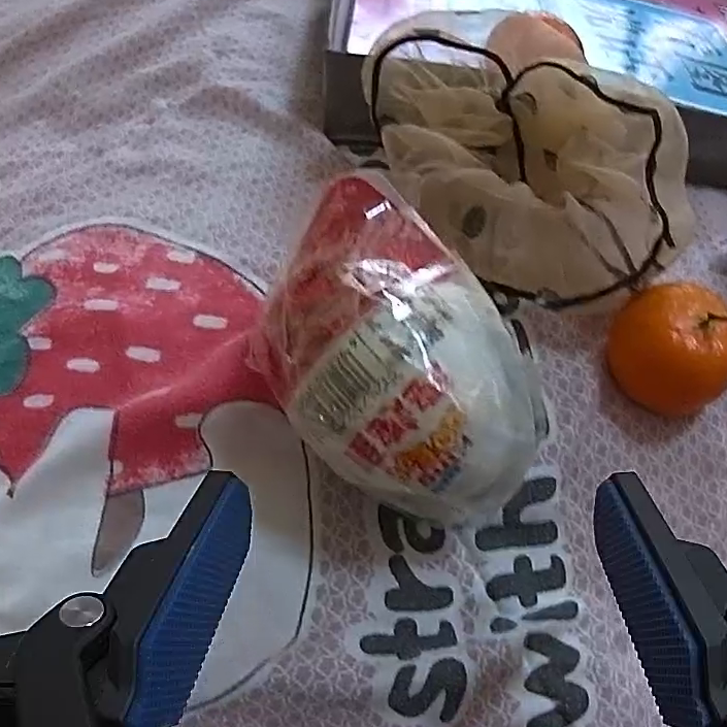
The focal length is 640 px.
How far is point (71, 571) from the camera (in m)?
0.122
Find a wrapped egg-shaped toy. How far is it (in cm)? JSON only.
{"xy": [408, 371], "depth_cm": 11.7}
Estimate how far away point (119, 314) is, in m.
0.159
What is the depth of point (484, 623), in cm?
13.6
